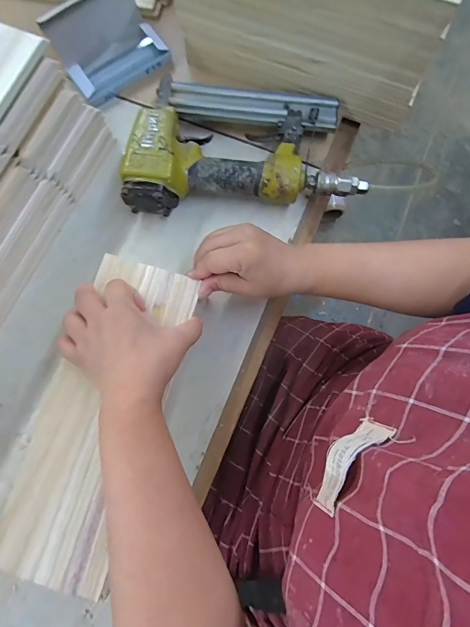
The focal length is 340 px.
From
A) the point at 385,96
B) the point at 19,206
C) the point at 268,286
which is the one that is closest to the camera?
the point at 268,286

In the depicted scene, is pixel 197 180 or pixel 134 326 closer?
pixel 134 326

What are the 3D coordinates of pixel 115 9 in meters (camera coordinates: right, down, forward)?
(-0.149, -0.379, 0.429)

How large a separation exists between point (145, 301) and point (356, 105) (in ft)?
1.12

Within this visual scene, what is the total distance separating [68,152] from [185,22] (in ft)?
0.66

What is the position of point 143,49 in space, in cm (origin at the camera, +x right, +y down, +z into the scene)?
(-11.7, -33.7, 44.0)

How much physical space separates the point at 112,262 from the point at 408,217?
111.7 centimetres

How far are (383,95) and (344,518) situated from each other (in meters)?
0.42

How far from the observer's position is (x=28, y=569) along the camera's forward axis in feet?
0.90

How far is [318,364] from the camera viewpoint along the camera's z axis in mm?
422

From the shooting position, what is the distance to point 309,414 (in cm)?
36.9

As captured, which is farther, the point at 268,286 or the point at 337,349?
the point at 337,349

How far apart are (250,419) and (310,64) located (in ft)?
1.36

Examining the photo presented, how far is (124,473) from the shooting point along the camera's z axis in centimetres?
21.7

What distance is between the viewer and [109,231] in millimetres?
417

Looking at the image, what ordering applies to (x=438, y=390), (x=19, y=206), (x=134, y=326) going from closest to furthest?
(x=438, y=390), (x=134, y=326), (x=19, y=206)

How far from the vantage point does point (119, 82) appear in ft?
1.45

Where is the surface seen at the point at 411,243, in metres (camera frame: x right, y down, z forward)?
(0.163, -0.064, 0.318)

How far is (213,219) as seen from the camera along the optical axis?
1.334 ft

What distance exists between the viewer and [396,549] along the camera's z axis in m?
0.15

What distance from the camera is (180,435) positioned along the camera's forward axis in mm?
354

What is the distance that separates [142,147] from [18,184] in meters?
0.13

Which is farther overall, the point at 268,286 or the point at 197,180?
the point at 197,180
